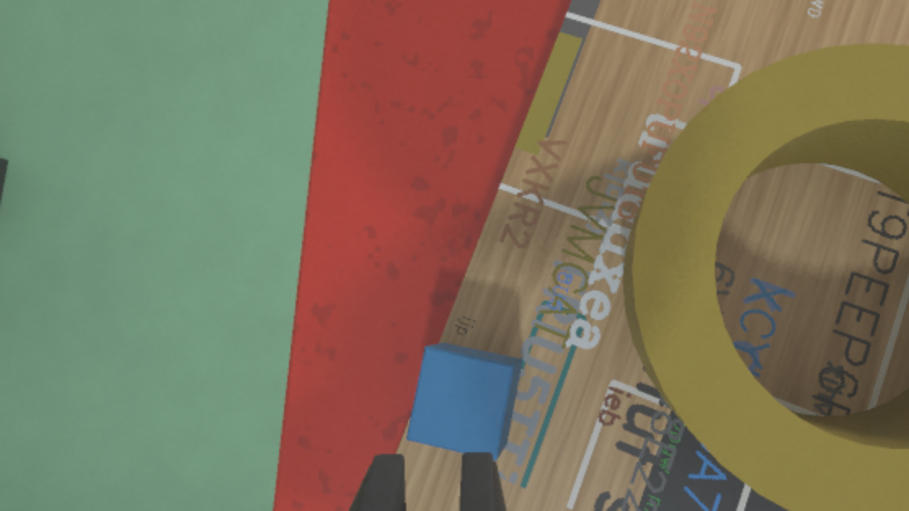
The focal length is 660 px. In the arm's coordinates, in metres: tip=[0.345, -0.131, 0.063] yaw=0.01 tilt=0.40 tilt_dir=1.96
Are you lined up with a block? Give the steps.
Block: pixel (464, 399)
Spot straight below the gripper: (480, 441)
Error right in the picture ≈ -0.004 m
Error up in the picture ≈ 0.011 m
Picture right, in the arm's axes = (cos(yaw), sin(yaw)) = (cos(0.01), sin(0.01)) = (1.000, 0.010)
Picture up, in the arm's axes = (-sin(yaw), cos(yaw)) = (-0.010, 1.000)
Move = error right × picture right + error up × picture up = -0.004 × (1.000, 0.010) + 0.011 × (-0.010, 1.000) = (-0.004, 0.011) m
New position = tip + move = (0.345, -0.131) + (-0.004, 0.011) = (0.341, -0.120) m
Distance to move = √((-0.004)² + 0.011²) = 0.012 m
Lined up (within 0.02 m)? 0.012 < 0.02, so yes
